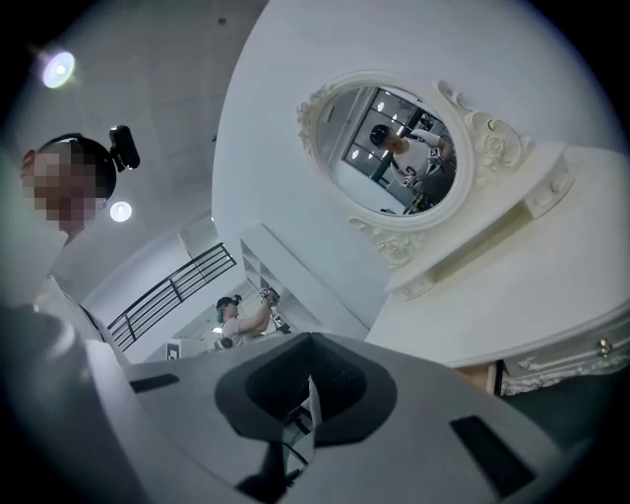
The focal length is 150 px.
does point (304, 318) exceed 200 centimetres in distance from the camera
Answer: No.
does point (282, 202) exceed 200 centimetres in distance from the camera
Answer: No.
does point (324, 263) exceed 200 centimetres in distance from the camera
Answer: No.
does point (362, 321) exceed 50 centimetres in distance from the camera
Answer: Yes.
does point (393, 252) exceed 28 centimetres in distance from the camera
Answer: Yes.
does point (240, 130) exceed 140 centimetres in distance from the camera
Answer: No.
